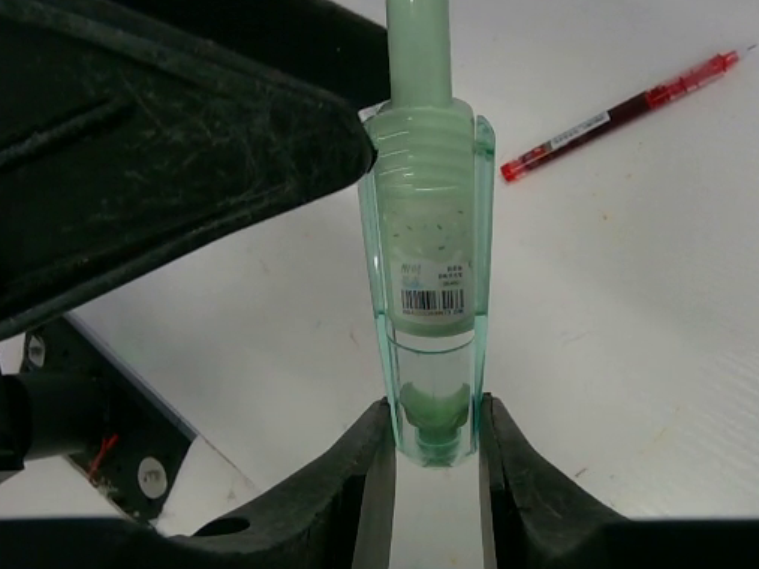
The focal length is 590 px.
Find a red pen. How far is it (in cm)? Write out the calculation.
Location: (711, 69)
Endpoints: (503, 174), (748, 51)
Span in the image = √((748 − 503)² + (174 − 51)²) = 274 px
Real span ≈ 12.0 cm
Depth = focal length × real span ÷ span in the image = 590 × 12.0 ÷ 274 = 25.8 cm
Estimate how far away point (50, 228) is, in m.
0.095
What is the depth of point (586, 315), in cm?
28.7
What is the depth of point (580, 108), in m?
0.287
